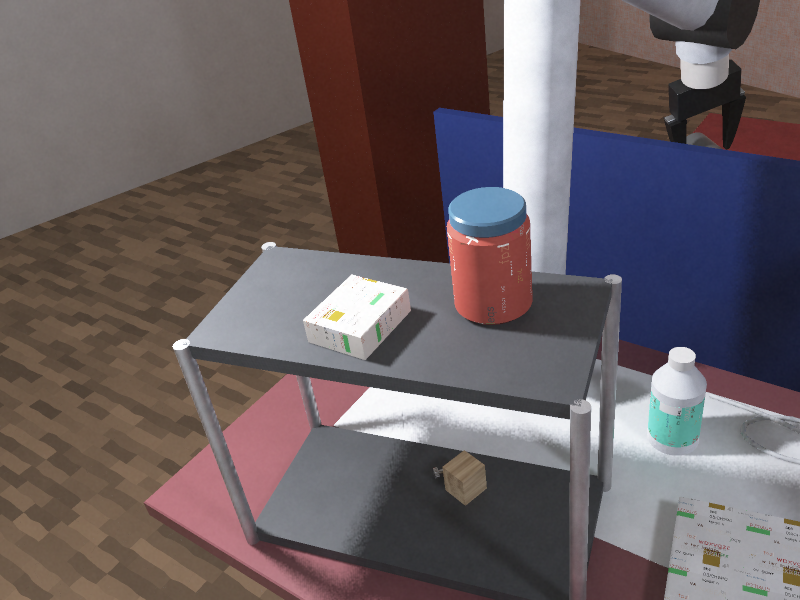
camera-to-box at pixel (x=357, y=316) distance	28.7 inches.
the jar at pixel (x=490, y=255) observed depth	27.0 inches.
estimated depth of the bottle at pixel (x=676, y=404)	36.6 inches.
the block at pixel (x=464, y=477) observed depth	36.0 inches.
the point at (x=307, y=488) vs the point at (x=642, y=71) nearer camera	The point at (x=307, y=488).
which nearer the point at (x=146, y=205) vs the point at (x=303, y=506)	The point at (x=303, y=506).
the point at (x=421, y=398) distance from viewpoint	44.1 inches.
